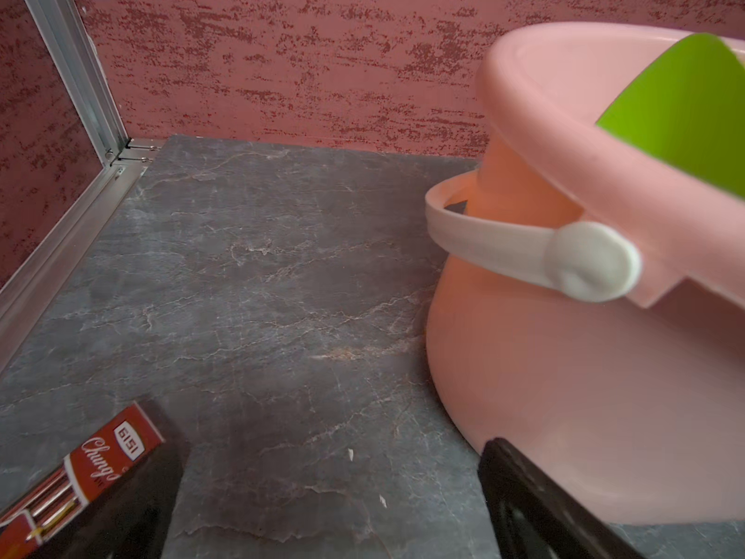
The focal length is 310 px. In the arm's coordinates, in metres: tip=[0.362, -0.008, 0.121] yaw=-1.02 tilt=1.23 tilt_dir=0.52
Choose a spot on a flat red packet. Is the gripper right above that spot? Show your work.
Flat red packet: at (79, 484)
Going straight down, the gripper lands at: (316, 518)
Error right in the image ≈ -0.124 m
Error up in the image ≈ 0.010 m
Image right, in the arm's axes = (cos(yaw), sin(yaw)) = (cos(-1.02), sin(-1.02)) = (0.523, -0.852)
Image up, in the arm's axes = (-sin(yaw), cos(yaw)) = (0.852, 0.523)
Move = error right · image right + error up · image up = -0.124 · (0.523, -0.852) + 0.010 · (0.852, 0.523) = (-0.056, 0.111) m
Goal = tip + move = (0.362, -0.008) + (-0.056, 0.111) = (0.306, 0.103) m
Distance to move = √((-0.056)² + 0.111²) = 0.124 m
Lined up (within 0.02 m)? 0.124 ≥ 0.02, so no
